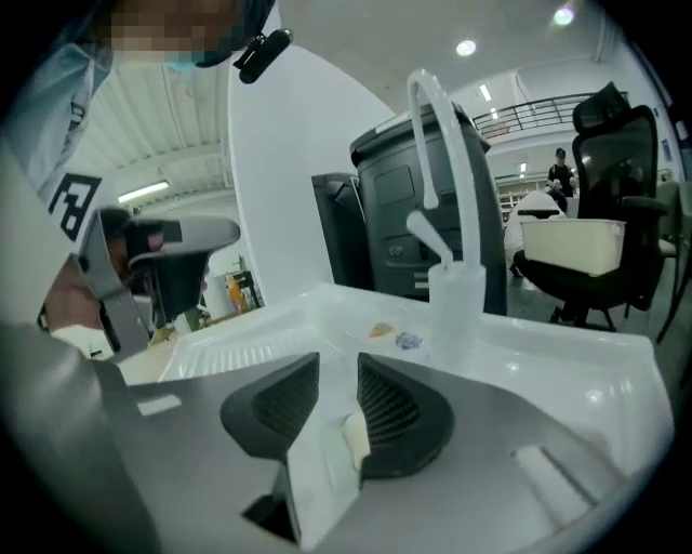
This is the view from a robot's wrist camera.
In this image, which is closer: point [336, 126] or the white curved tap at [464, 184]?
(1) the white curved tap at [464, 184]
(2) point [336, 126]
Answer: (1) the white curved tap at [464, 184]
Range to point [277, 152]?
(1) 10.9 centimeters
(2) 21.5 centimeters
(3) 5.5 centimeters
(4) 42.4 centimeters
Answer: (4) 42.4 centimeters
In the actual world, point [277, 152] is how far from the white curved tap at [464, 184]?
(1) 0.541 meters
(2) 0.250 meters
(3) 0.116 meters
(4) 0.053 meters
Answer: (1) 0.541 meters
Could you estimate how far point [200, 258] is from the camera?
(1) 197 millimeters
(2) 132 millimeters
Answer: (2) 132 millimeters
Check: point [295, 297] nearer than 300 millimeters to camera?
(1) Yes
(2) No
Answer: (2) No
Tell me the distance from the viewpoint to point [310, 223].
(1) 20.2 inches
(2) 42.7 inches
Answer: (1) 20.2 inches
